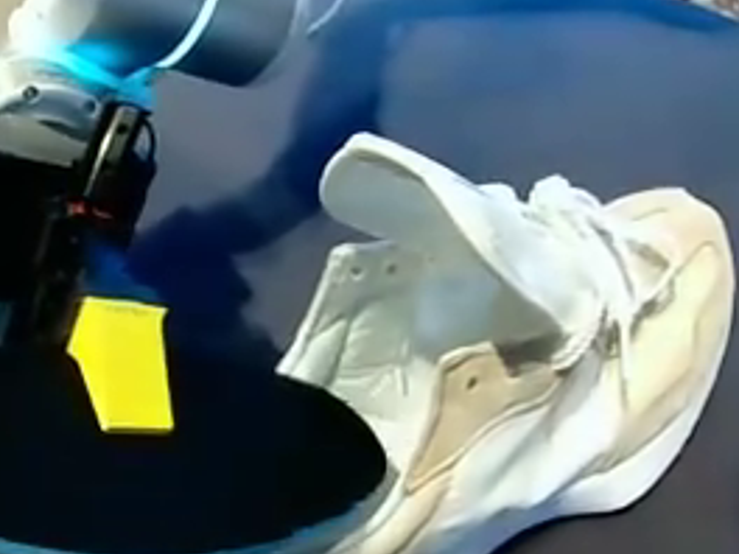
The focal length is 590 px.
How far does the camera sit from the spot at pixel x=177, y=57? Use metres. 0.305 metres.
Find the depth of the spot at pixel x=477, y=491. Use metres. Close to 0.179 metres.
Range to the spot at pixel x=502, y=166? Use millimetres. It's roughly 413 millimetres from the lens.
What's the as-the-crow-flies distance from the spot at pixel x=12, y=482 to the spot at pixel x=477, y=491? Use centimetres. It comes to 13.7 centimetres.
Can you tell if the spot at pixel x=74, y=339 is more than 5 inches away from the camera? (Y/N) Y.
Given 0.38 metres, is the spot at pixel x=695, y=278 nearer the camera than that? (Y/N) Y.
